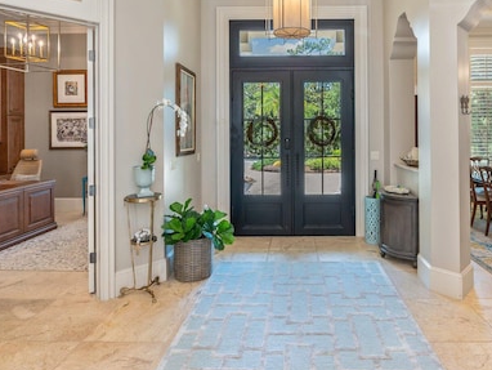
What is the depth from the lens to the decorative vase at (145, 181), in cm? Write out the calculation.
Edges: (140, 166), (140, 196)
Actual size across the line of sight: about 26.5 cm
Apparent size = 196 - 166 = 30 px
Focal length: about 390 px
Distance from the camera = focal length * actual size / apparent size = 390 * 26.5 / 30 = 344.5 cm
